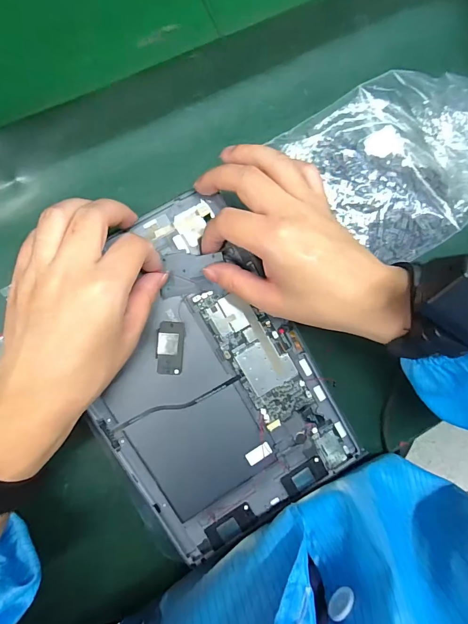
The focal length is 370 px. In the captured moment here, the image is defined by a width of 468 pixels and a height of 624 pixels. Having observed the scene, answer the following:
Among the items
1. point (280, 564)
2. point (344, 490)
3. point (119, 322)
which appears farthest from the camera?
point (344, 490)

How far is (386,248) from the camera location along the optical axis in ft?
1.057

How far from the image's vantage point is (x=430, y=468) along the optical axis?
1.162 metres

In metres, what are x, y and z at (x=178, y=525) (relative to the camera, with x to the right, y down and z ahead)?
(-0.044, 0.168, 0.291)

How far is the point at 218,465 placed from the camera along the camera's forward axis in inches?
11.78

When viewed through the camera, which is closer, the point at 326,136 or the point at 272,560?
the point at 272,560

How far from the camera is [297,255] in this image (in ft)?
0.718

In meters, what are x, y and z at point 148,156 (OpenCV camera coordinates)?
(-0.069, -0.126, 0.299)

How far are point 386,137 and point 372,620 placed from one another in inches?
13.85

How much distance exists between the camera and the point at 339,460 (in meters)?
0.308

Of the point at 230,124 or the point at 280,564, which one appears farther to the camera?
the point at 230,124

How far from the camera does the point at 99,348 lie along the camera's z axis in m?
0.207

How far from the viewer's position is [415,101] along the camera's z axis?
0.308 meters

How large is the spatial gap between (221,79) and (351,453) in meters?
0.327

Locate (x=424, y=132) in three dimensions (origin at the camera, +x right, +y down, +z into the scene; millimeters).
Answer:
(165, -156, 321)

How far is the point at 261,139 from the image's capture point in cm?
30.7

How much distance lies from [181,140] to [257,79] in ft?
0.277

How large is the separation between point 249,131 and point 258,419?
0.776 feet

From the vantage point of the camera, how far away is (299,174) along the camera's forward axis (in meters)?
0.236

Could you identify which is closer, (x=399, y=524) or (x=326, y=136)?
(x=399, y=524)

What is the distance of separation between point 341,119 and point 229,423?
0.276m

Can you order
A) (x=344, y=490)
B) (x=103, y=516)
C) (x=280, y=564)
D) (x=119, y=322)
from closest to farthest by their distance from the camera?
(x=119, y=322)
(x=280, y=564)
(x=344, y=490)
(x=103, y=516)

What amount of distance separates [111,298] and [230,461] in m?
0.175
